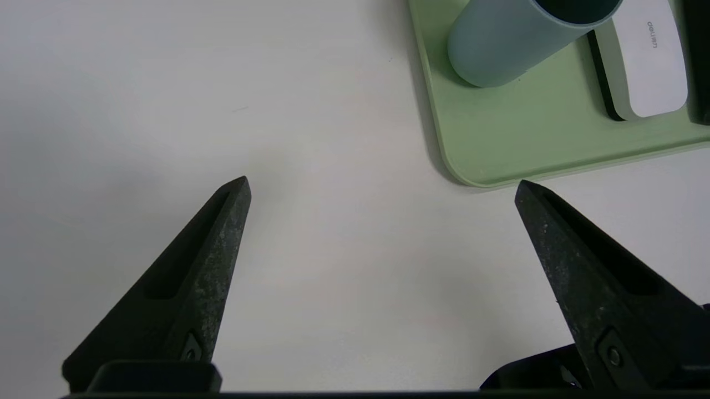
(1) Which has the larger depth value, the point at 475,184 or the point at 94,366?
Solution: The point at 475,184
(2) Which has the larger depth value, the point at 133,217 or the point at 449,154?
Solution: The point at 449,154
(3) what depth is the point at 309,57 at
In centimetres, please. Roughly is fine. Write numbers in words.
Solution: Twenty-eight centimetres
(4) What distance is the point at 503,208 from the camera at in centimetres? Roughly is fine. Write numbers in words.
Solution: Thirty centimetres
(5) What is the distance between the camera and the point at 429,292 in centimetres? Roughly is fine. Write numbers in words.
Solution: Twenty-eight centimetres
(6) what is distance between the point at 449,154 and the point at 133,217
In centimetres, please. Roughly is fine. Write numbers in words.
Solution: Twenty-four centimetres
